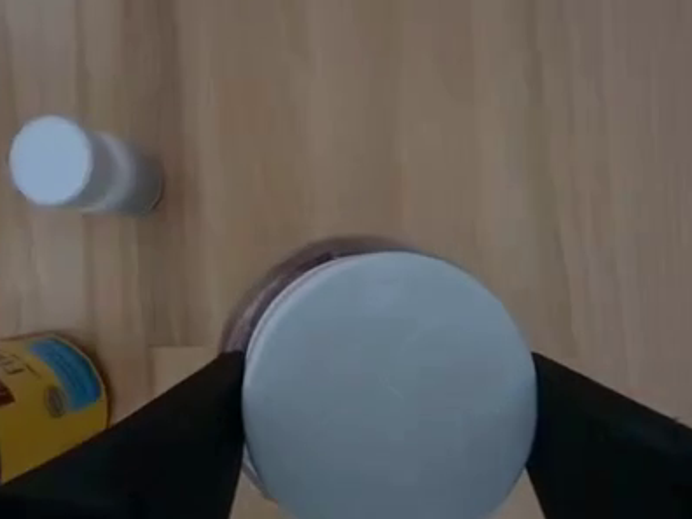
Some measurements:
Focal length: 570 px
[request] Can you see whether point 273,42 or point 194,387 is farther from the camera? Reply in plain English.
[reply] My answer is point 273,42.
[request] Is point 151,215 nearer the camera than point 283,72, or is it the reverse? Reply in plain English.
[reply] It's point 283,72.
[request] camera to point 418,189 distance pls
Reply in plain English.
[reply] Approximately 22.4 cm.
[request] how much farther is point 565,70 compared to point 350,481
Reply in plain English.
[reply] I'd say 12.7 cm.
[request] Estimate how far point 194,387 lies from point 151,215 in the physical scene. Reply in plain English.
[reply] About 21.1 cm.
